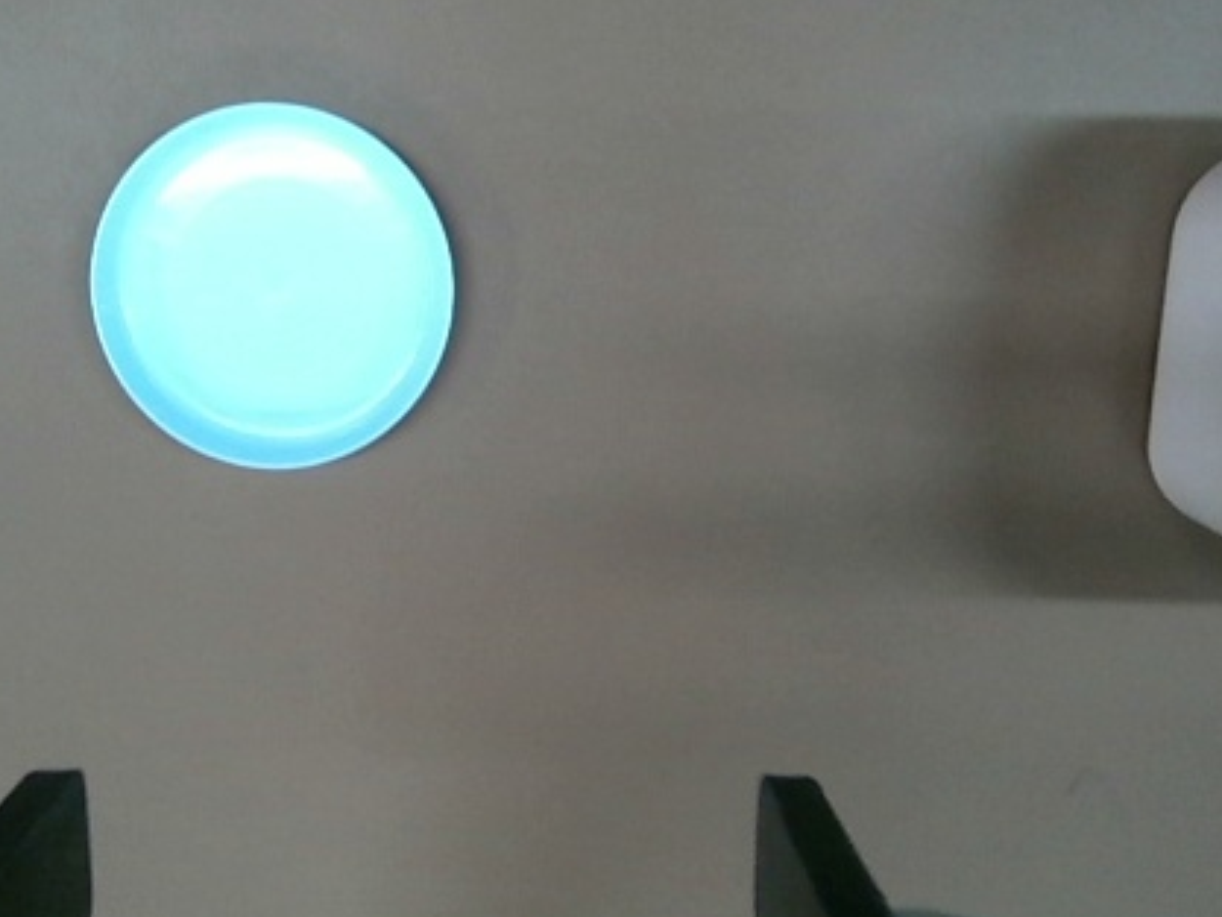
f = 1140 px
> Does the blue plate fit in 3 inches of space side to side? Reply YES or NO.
NO
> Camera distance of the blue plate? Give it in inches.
Approx. 23.2 inches
